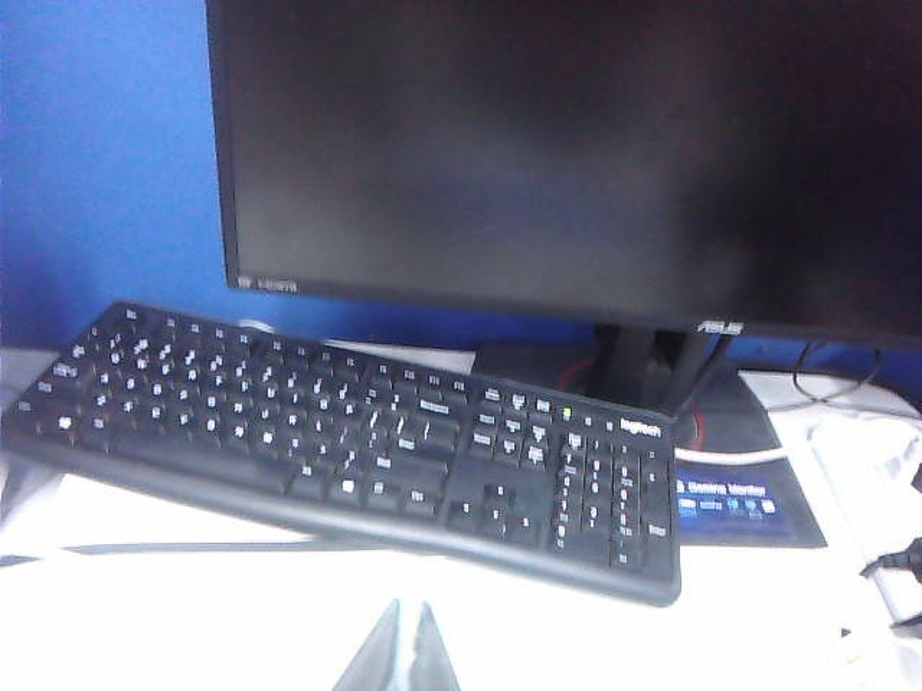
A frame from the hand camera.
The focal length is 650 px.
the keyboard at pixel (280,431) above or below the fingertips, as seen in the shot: above
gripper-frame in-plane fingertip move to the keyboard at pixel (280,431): left: 124 millimeters / down: 184 millimeters
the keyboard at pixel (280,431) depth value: 440 millimeters
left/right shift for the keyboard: left: 124 millimeters
